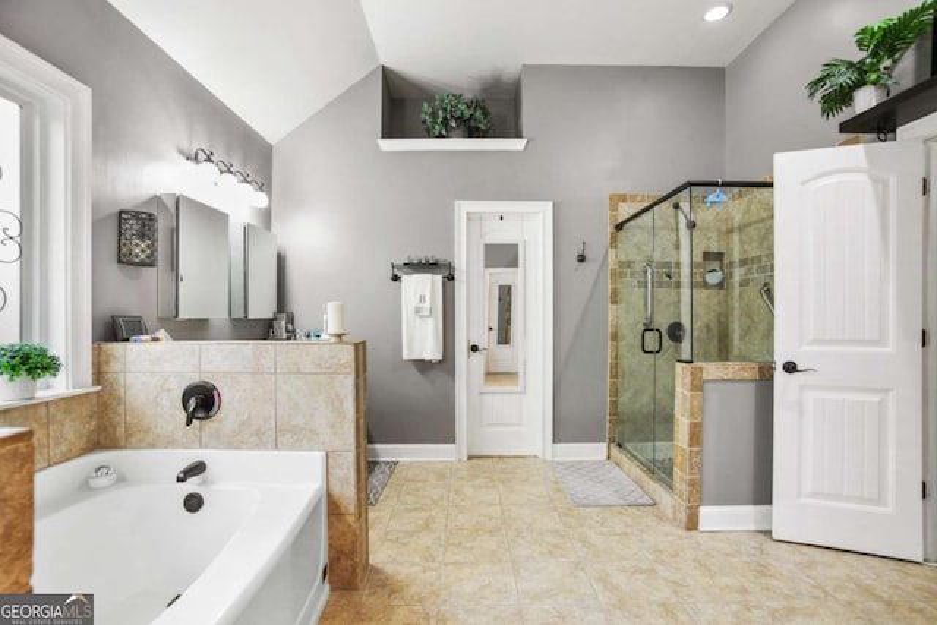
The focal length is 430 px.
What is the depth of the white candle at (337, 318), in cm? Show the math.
Edge pixels: (333, 301), (336, 334)
Actual size ≈ 13.9 cm
Size in the image = √((336 - 333)² + (334 - 301)²) = 33 px
Depth = focal length × actual size / size in the image = 430 × 13.9 / 33 = 181.1 cm
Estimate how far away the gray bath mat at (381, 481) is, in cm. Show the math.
Edge pixels: (375, 460), (374, 506)
Actual size ≈ 32.5 cm
Size in the image = √((375 - 374)² + (506 - 460)²) = 46 px
Depth = focal length × actual size / size in the image = 430 × 32.5 / 46 = 303.8 cm
